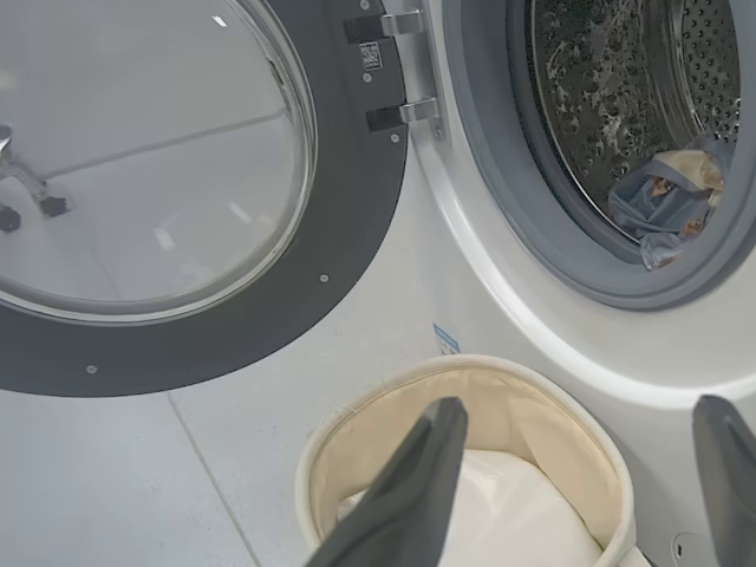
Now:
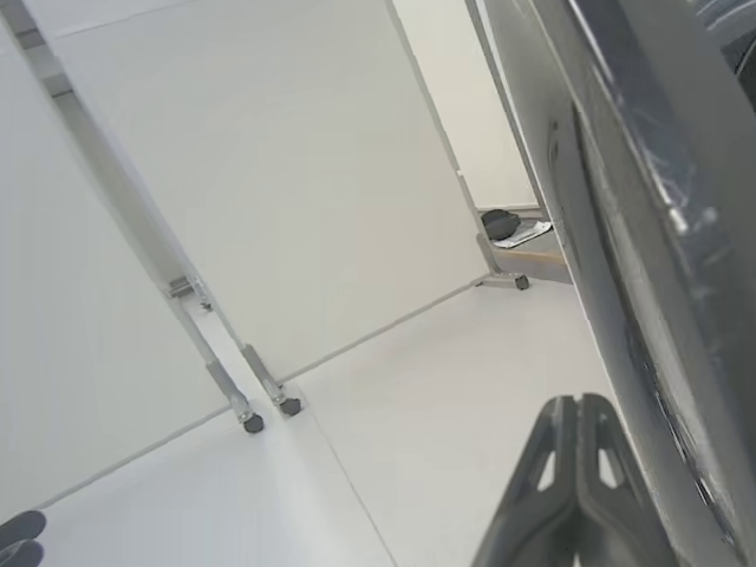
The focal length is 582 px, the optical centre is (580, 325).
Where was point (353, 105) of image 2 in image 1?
out of view
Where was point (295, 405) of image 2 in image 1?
[59, 205]
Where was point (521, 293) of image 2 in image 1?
hidden
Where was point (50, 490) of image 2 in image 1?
out of view
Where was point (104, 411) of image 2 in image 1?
out of view
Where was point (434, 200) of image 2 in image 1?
out of view
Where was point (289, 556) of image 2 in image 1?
hidden
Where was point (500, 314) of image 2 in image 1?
hidden
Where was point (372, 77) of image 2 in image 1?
out of view
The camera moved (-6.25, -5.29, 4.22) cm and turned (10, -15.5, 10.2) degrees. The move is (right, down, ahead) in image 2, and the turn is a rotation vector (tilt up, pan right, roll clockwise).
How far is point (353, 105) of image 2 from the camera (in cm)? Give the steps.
Match in image 1: out of view, so can't triangulate
Estimated depth ≈ 186.7 cm
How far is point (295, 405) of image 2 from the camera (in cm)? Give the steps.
Match in image 1: (59, 205)
Lens distortion: too large to triangulate
Estimated depth ≈ 170.8 cm
